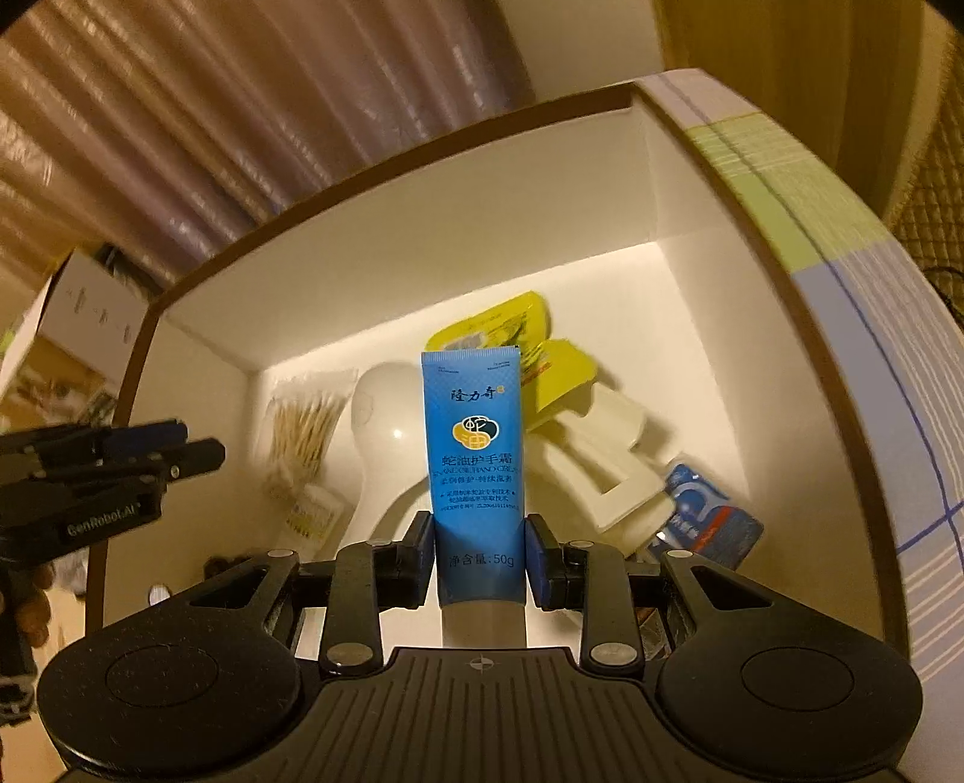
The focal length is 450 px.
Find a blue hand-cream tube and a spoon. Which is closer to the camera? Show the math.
Blue hand-cream tube: pixel (473, 406), depth ≈ 13.2 cm
Spoon: pixel (386, 403), depth ≈ 25.4 cm
Depths: 13.2 < 25.4
Closer to the camera: blue hand-cream tube
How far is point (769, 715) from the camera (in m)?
0.038
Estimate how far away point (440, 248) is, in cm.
25.6
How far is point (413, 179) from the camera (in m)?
0.209
